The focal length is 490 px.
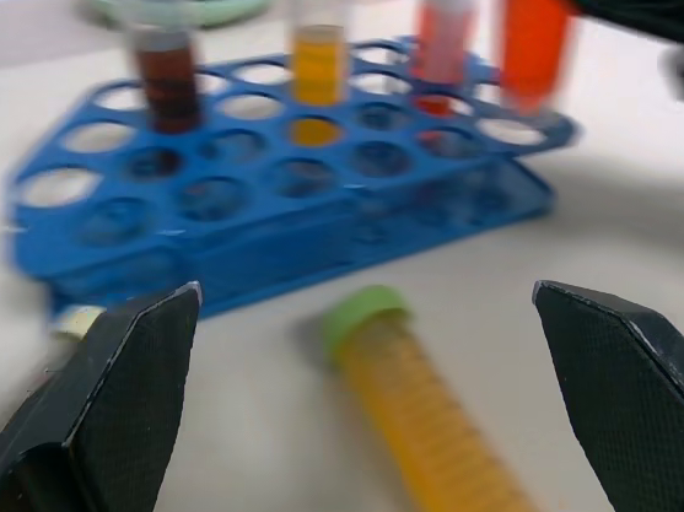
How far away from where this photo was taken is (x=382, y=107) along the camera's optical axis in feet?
0.792

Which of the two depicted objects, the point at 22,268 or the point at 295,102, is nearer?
the point at 22,268

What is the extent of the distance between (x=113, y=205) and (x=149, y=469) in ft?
0.444

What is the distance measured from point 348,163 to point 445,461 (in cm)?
11.9

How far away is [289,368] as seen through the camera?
0.182m

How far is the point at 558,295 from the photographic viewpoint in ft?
0.307

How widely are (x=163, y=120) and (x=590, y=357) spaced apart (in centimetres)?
19.1

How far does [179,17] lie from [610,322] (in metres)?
0.185

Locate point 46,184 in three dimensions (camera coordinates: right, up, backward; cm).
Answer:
(-14.4, 3.5, -23.1)

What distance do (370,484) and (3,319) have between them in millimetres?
157

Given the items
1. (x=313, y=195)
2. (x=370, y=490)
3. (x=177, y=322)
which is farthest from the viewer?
(x=313, y=195)

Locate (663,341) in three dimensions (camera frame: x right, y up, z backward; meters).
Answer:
(0.046, -0.012, -0.070)

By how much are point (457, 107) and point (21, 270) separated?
209 mm

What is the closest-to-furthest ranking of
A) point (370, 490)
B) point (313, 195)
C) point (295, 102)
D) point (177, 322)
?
point (177, 322) < point (370, 490) < point (313, 195) < point (295, 102)

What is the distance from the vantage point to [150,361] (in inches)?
2.93

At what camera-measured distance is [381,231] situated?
0.231m

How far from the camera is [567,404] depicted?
92mm

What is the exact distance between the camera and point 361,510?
0.147 metres

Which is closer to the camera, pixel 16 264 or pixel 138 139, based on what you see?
pixel 16 264

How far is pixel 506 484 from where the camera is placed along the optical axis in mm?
137

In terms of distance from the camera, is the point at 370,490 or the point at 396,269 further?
the point at 396,269

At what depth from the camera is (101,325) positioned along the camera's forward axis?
0.072 m

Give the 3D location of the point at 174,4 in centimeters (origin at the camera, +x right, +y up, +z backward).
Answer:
(-6.4, 9.7, -18.3)
